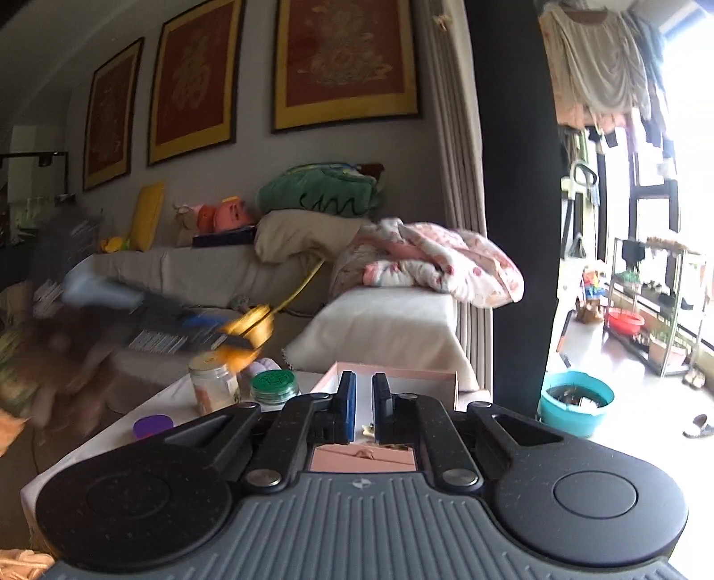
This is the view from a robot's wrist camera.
Between the table located at <169, 397> and the pink blanket located at <437, 263>, the object deeper in the scene is the pink blanket.
The distance separating the point at <551, 440> and the green-lidded jar located at <273, 386> is roughly 16.2 inches.
The range from the camera to the pink box located at <397, 373> is 19.8 inches.
The distance between the lens and the pale jar located at <213, 384> is 17.6 inches.
Straight-line distance, the table located at <169, 397> to the pink blanket located at <437, 263>: 24.0 inches.
By my estimate, the sofa located at <383, 326> is 22.5 inches from the camera.
